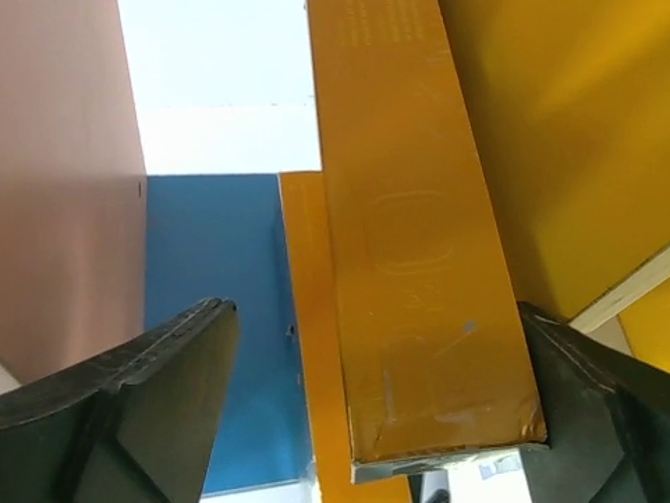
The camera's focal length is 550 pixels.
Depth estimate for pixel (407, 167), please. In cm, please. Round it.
approximately 13 cm
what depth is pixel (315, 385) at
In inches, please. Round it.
approximately 10 in
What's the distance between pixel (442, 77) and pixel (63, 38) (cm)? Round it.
approximately 11 cm
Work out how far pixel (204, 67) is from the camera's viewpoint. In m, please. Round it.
approximately 0.75 m
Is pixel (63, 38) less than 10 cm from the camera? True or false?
false
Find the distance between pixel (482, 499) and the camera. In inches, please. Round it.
approximately 30 in
